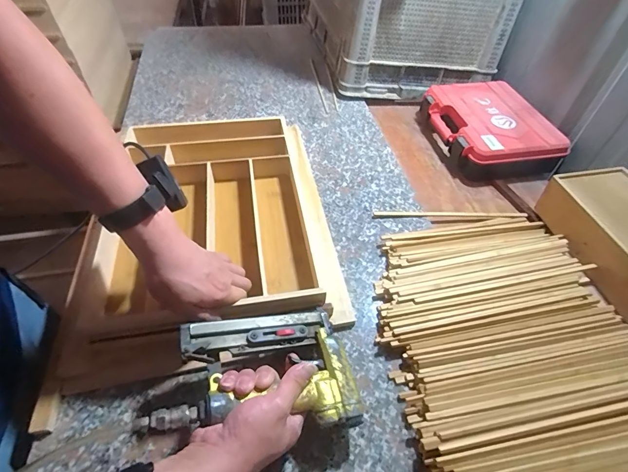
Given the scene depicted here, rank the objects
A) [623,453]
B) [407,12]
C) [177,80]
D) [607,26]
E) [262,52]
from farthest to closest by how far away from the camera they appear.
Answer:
[262,52]
[177,80]
[407,12]
[607,26]
[623,453]

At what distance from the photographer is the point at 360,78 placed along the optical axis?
90.9cm

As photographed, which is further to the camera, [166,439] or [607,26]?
[607,26]

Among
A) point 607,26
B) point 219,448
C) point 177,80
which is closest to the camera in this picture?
point 219,448

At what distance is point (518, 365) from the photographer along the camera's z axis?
1.490 feet

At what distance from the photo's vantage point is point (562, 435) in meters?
0.40

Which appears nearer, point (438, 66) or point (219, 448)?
point (219, 448)

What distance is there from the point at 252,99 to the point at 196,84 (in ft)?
0.57

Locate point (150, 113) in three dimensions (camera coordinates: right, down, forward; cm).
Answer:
(-40.3, -30.1, 85.8)

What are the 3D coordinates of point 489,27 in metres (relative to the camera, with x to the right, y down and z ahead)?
(0.432, -0.514, 0.857)

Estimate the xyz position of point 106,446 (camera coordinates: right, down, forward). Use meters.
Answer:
(-0.239, 0.242, 0.401)

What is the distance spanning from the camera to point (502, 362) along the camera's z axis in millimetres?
458

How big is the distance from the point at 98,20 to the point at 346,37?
713mm

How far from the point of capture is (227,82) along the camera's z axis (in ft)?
3.17

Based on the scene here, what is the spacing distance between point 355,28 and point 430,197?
468 mm

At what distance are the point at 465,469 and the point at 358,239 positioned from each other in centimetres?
35.7

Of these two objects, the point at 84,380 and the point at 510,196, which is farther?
the point at 510,196

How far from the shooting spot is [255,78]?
0.99m

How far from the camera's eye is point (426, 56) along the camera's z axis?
2.957ft

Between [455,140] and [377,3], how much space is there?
36.2 centimetres

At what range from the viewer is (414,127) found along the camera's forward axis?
35.07 inches

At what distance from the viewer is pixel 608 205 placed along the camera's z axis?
1.896 feet

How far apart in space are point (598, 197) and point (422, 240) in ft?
0.99
